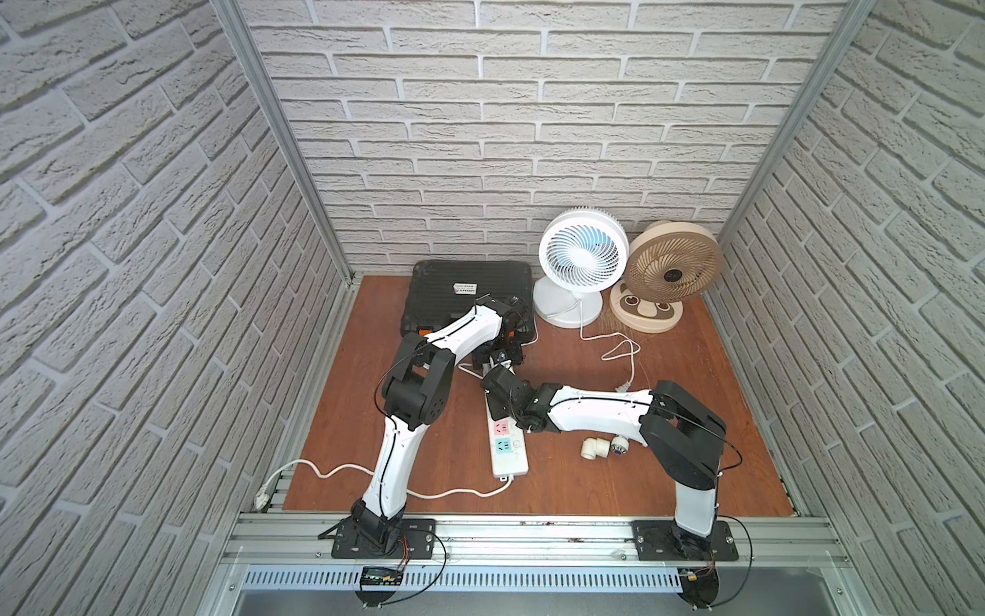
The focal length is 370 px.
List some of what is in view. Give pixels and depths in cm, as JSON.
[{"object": "white fan cable with plug", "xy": [625, 386], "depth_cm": 93.7}, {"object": "beige bear desk fan", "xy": [669, 265], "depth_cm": 92.3}, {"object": "white cylindrical adapter", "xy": [591, 448], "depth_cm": 84.7}, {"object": "black plastic tool case", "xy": [436, 291], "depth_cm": 108.1}, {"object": "white desk fan", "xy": [580, 258], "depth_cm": 93.4}]
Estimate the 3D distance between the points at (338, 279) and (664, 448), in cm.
110.2
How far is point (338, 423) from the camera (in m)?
0.911
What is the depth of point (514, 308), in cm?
84.6
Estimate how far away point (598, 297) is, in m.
1.156
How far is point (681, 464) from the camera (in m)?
0.483
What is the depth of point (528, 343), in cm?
105.7
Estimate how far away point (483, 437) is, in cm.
89.4
